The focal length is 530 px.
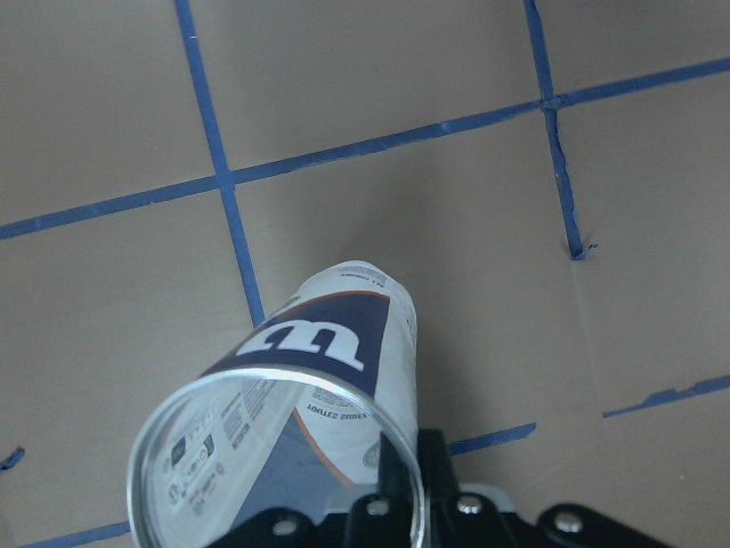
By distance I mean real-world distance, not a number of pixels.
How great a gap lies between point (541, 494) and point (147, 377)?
31.6 cm

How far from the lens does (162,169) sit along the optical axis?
1.260ft

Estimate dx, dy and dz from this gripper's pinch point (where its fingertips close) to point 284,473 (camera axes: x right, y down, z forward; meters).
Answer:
(-0.043, 0.015, 0.034)

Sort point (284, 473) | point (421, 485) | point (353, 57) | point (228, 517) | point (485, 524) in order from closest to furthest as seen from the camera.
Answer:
point (485, 524) < point (421, 485) < point (228, 517) < point (284, 473) < point (353, 57)

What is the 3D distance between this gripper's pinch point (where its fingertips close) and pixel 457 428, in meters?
0.259

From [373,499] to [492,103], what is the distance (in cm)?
33.3

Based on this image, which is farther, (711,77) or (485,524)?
(711,77)

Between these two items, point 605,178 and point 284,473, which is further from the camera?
point 605,178

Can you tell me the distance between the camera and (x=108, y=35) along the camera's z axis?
37.6 cm

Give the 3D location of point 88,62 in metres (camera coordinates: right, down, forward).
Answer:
(-0.202, -0.151, 0.377)

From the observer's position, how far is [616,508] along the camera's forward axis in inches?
16.31

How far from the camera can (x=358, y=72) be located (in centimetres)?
38.2

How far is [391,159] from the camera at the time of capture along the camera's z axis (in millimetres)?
388

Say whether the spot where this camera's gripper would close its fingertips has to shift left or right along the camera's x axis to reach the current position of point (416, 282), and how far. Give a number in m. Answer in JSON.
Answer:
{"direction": "right", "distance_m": 0.023}

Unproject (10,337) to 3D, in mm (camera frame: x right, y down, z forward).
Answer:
(-268, 48, 393)

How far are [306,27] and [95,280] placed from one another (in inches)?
9.47

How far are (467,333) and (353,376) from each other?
0.271 metres

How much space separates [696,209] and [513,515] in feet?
1.198

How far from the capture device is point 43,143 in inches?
15.00

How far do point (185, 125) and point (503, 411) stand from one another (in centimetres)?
31.9

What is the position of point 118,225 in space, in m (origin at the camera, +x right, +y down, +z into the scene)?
(-0.185, -0.035, 0.387)

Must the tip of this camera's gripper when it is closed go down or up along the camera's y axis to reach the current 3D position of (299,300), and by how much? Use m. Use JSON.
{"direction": "up", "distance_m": 0.047}

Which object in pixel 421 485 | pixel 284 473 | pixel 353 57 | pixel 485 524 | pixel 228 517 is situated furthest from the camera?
pixel 353 57

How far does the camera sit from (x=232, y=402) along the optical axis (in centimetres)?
19.8

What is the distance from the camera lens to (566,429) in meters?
0.408

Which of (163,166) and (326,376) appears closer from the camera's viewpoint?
(326,376)

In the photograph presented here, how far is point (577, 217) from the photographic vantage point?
0.395 m
